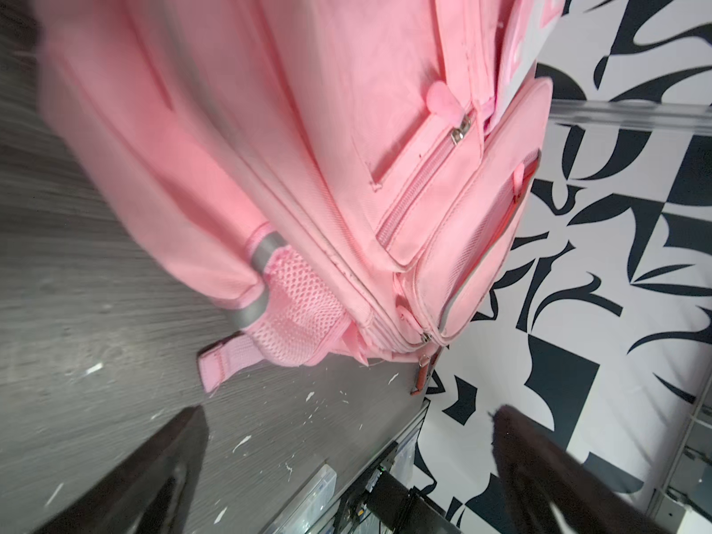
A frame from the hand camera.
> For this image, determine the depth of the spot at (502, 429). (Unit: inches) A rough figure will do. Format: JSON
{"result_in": 4}
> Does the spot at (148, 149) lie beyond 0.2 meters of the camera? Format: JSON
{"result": false}
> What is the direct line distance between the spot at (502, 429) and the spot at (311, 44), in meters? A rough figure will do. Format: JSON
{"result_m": 0.12}
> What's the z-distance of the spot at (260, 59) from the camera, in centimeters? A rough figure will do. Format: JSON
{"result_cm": 8}
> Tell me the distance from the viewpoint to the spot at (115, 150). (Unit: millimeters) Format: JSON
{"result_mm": 69}
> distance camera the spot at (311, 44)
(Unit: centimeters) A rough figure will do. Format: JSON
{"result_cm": 8}
